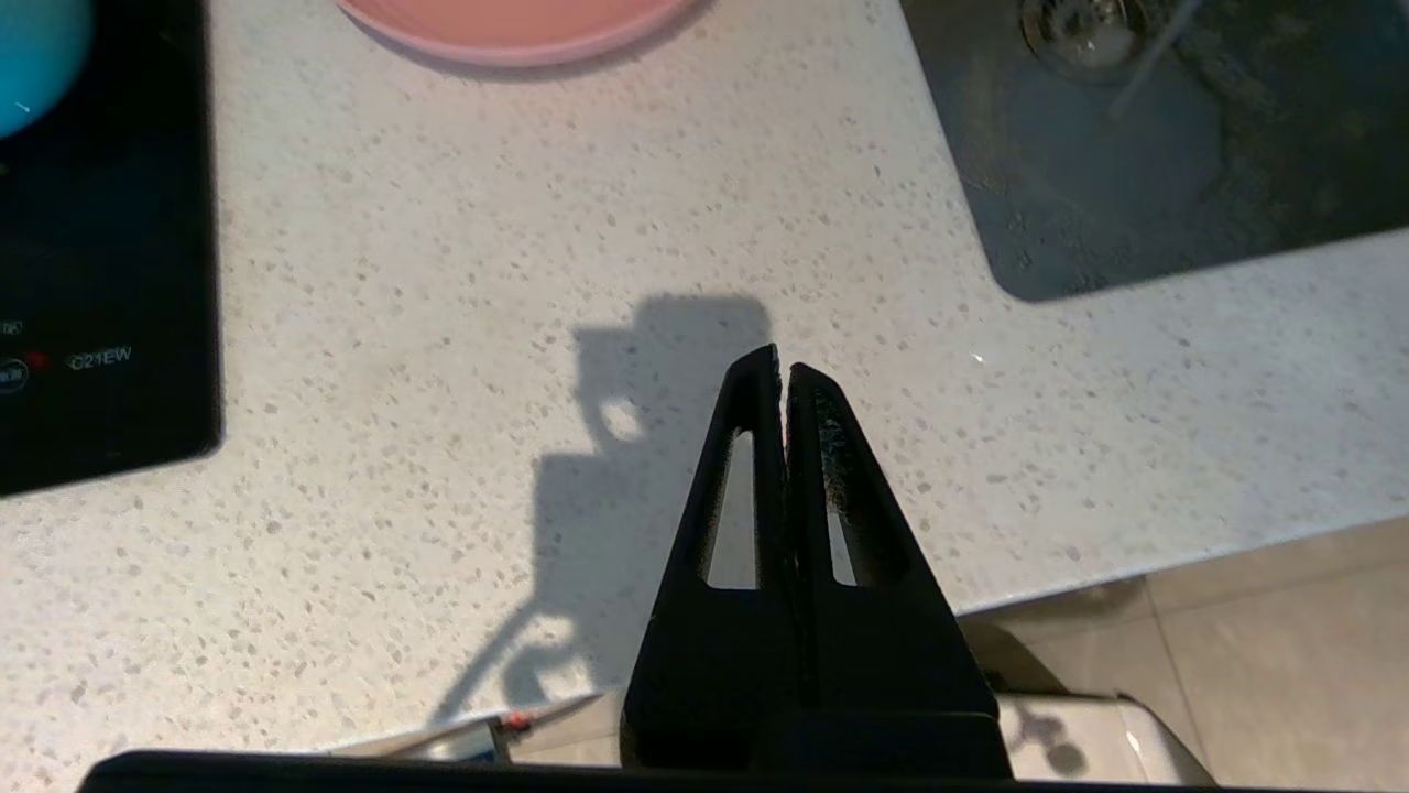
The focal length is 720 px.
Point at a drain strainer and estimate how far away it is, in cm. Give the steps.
Location: (1088, 34)
Edge pixels: (1027, 41), (1146, 41)
Apparent size = 1146 − 1027 = 119 px
True size ≈ 5.4 cm
Depth = focal length × true size ÷ apparent size = 720 × 5.4 ÷ 119 = 32.7 cm
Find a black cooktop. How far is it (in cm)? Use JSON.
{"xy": [110, 343], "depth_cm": 26.4}
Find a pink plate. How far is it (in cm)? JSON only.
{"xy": [471, 31], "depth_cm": 30.0}
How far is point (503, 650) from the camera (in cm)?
24.0
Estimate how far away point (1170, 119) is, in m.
0.299
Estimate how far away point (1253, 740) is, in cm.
94.1
